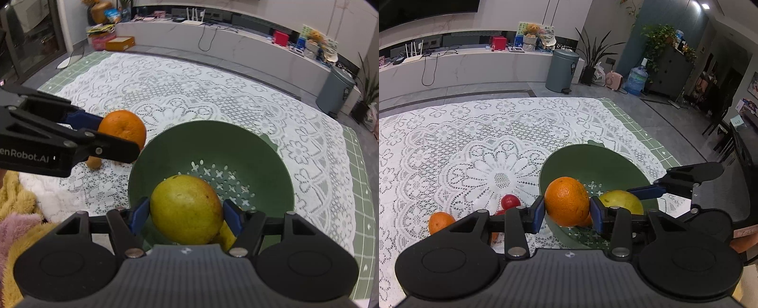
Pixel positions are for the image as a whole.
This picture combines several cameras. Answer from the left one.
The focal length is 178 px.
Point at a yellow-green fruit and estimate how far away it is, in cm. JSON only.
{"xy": [187, 210], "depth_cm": 12.1}
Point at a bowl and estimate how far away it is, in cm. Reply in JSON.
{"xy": [213, 142], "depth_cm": 27.2}
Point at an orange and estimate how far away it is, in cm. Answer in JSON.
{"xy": [123, 129], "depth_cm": 14.0}
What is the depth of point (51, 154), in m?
0.069
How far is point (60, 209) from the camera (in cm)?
23.9
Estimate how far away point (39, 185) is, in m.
0.258
